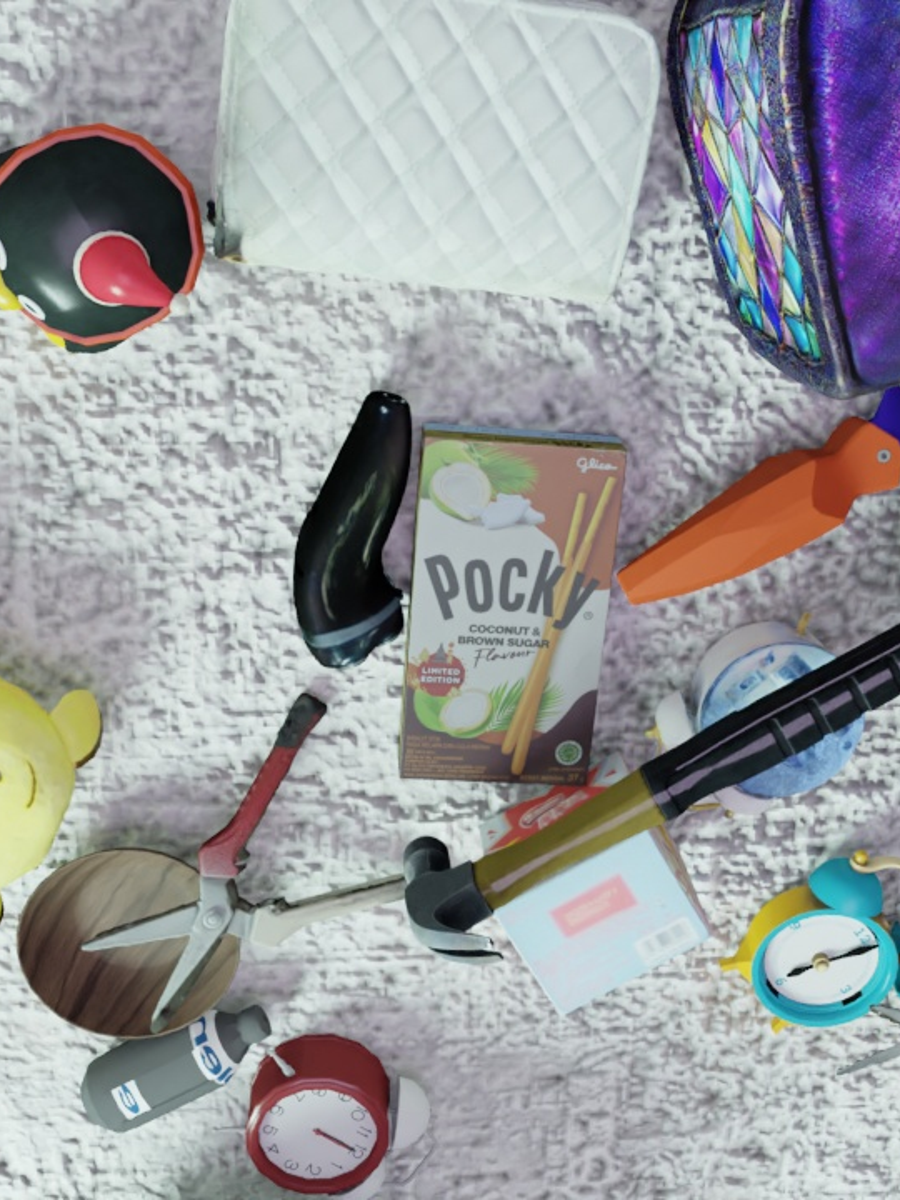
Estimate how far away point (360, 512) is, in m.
0.740
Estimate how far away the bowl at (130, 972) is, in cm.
84.3
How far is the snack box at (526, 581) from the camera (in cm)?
79.7
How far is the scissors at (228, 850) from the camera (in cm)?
82.6
